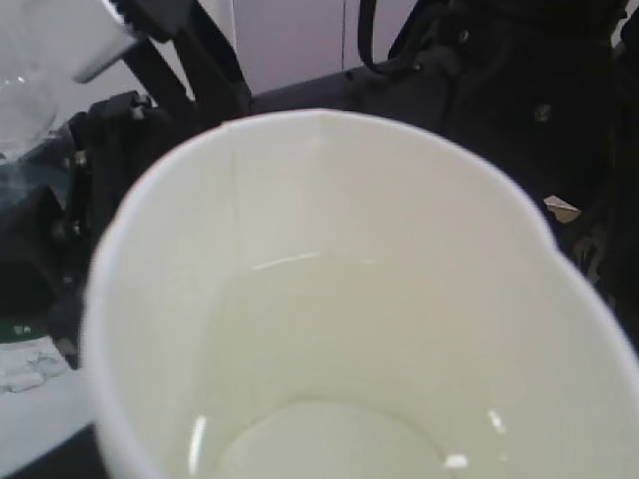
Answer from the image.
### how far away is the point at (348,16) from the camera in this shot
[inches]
roughly 73.5 in

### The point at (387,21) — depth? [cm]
roughly 186.2 cm

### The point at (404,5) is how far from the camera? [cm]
roughly 183.2 cm

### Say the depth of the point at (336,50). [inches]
roughly 76.1 in

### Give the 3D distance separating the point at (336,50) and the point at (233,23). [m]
roughly 0.361 m

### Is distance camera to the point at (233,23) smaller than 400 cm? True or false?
true

